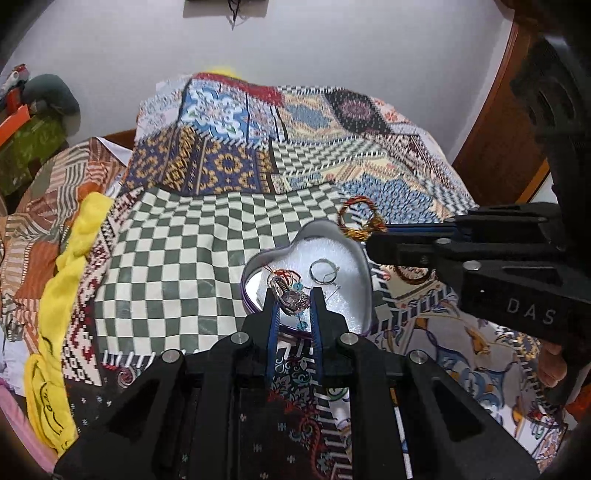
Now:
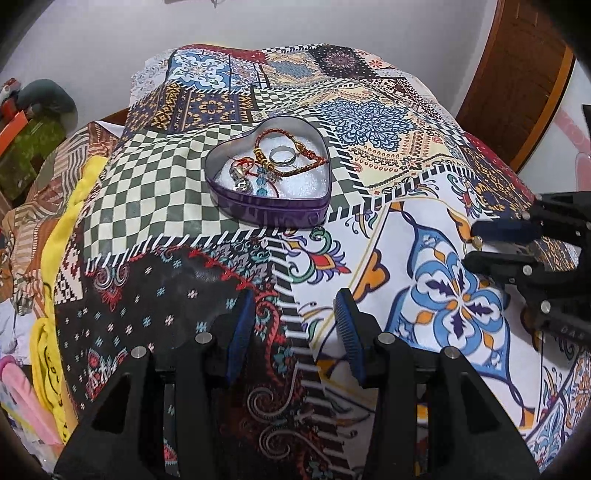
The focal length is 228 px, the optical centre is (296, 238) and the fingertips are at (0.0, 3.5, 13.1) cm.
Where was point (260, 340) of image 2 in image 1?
[306, 449]
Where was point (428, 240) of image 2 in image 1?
[447, 361]
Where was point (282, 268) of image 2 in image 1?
[321, 389]
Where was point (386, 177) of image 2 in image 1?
[412, 287]
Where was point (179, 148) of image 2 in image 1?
[202, 236]
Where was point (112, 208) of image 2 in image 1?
[128, 301]
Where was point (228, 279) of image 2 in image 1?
[274, 401]
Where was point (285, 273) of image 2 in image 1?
[324, 393]
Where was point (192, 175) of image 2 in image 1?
[220, 275]
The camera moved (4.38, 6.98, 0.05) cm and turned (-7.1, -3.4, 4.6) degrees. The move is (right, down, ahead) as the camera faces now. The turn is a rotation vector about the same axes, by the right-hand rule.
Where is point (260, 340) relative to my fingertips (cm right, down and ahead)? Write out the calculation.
Same point in image 1: (306, 449)
Lens distortion: too large to triangulate
Depth by eye ≈ 11.7 cm
Right of the camera ≈ -2.0 cm
Down from the camera ≈ 5.7 cm
Offset = (right, down, depth) - fingertips = (-2.0, 5.7, 11.7) - (0.0, 3.5, 13.1) = (-2.0, 2.2, -1.4) cm
Between the fingers? no
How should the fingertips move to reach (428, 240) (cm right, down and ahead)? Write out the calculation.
Same point in image 1: (447, 361)
Lens distortion: too large to triangulate
Depth by eye ≈ 12.8 cm
Right of the camera ≈ 8.4 cm
Down from the camera ≈ 0.1 cm
Offset = (right, down, depth) - fingertips = (8.4, 0.1, 12.8) - (0.0, 3.5, 13.1) = (8.4, -3.4, -0.3) cm
Between the fingers? no
